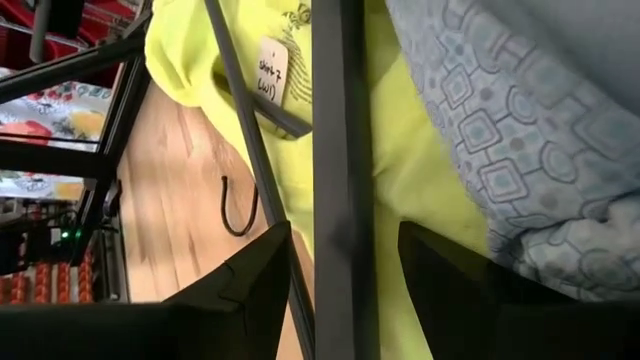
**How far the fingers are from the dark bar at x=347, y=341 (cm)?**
about 3.3 centimeters

